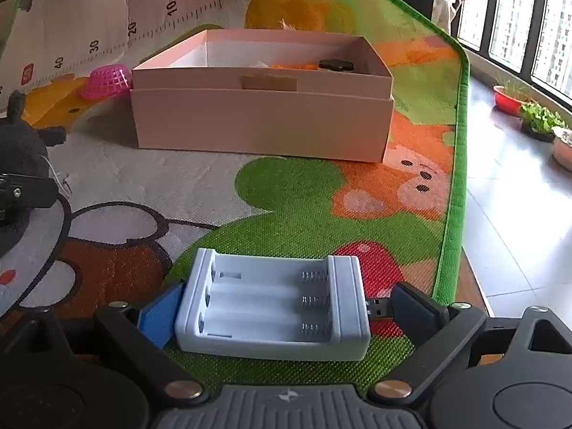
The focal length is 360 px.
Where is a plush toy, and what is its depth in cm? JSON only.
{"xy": [0, 151], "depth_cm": 15.7}
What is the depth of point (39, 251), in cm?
17.2
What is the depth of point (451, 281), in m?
0.167
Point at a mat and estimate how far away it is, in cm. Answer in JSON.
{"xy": [283, 189], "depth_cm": 23.3}
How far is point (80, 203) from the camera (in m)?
0.211
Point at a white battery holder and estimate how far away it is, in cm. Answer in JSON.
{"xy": [274, 311], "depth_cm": 12.5}
